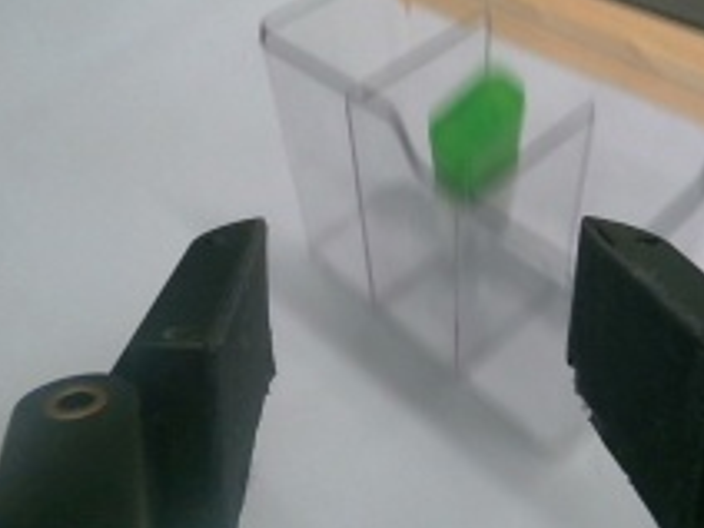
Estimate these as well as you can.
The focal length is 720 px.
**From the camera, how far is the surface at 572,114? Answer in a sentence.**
It's about 21.0 cm away.

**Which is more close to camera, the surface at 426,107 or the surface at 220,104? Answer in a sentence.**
The surface at 426,107 is in front.

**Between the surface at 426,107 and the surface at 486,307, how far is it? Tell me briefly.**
roughly 6.5 cm

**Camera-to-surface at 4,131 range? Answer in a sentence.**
I'd estimate 36.8 cm.

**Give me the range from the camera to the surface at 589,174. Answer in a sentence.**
That's 22.7 cm.

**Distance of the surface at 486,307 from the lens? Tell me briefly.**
Maybe 20.7 cm.

